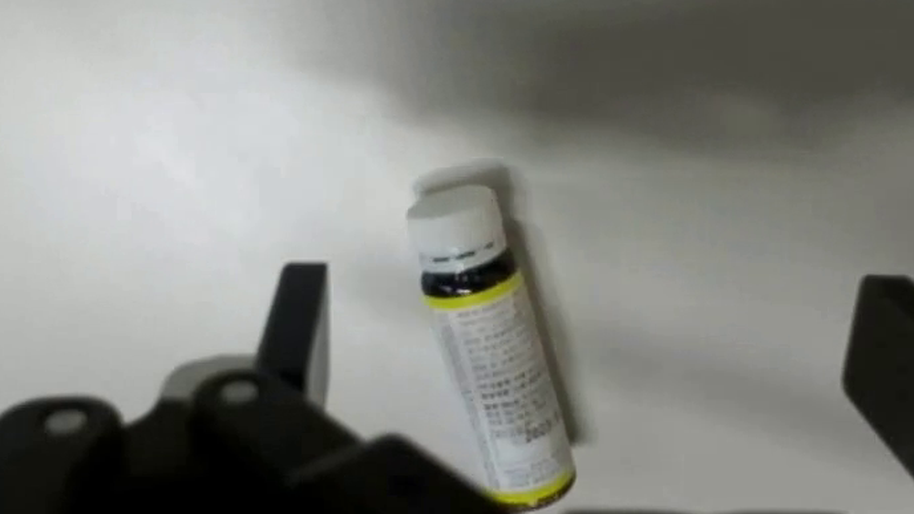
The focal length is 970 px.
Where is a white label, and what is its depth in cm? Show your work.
Pixel: (488, 330)
Endpoints: (466, 405), (550, 378)
Size in pixels = sqrt((550 - 466)^2 + (405 - 378)^2) = 88 px
Real size: about 2.1 cm
Distance = focal length * real size / size in pixels = 970 * 2.1 / 88 = 23.1 cm
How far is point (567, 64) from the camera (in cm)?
22.5
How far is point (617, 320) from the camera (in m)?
0.243
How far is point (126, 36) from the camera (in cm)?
23.0
